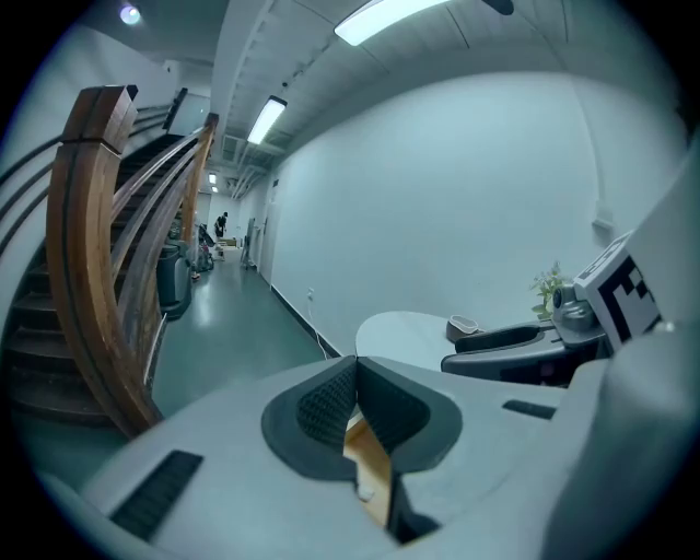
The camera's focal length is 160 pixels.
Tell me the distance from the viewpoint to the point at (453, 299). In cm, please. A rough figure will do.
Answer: Depth: 69 cm.
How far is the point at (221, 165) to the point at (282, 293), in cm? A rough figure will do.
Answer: It comes to 339 cm.
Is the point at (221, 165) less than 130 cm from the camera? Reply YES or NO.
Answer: NO
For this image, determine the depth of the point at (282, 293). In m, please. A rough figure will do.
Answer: Maybe 2.13 m.
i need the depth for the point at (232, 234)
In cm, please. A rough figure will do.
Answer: Looks like 378 cm.
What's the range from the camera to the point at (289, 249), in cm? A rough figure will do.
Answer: It's 198 cm away.
